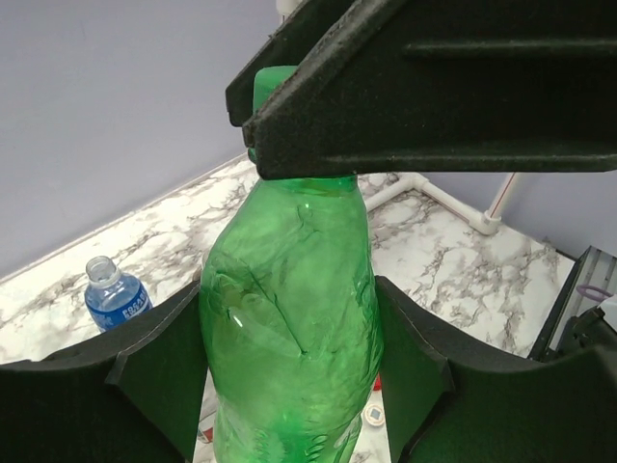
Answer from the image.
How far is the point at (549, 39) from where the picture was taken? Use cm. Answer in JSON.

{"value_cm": 7.6}

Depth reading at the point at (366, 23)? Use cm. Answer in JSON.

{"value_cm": 6.9}

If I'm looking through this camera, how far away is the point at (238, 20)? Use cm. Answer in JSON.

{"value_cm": 72.8}

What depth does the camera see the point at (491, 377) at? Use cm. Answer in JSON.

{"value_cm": 4.8}

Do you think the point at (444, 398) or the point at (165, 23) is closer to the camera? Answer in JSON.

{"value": "point at (444, 398)"}

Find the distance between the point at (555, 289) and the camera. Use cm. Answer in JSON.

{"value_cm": 69.2}

